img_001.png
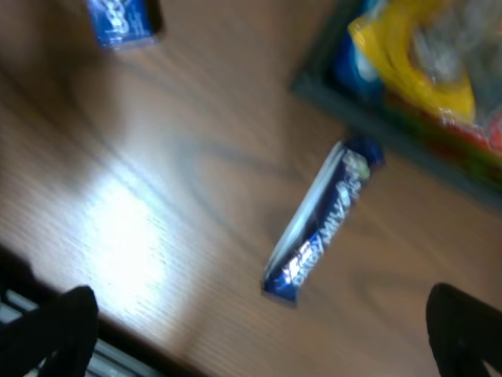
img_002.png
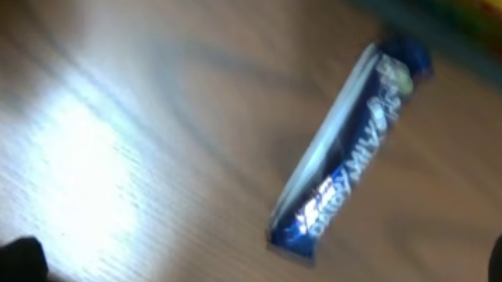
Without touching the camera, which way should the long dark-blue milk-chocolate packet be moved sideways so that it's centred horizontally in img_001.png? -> left
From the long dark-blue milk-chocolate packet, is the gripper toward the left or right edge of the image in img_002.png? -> left
